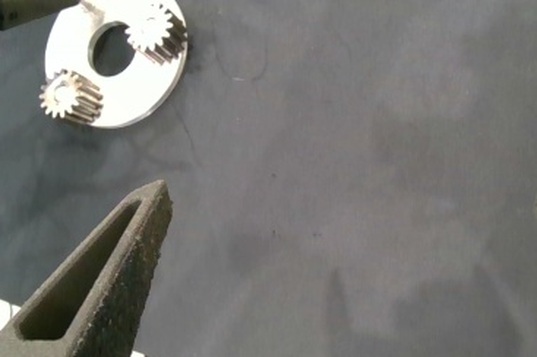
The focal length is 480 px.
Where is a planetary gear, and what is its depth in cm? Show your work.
Location: (73, 100)
Opposite edges: (42, 90), (101, 103)
Size in pixels = √((101 − 42)² + (103 − 90)²) = 60 px
Physical size ≈ 5.1 cm
Depth = focal length × physical size / size in pixels = 480 × 5.1 / 60 = 40.8 cm
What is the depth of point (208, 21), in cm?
40.2
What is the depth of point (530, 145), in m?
0.332
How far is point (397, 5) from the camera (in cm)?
36.5
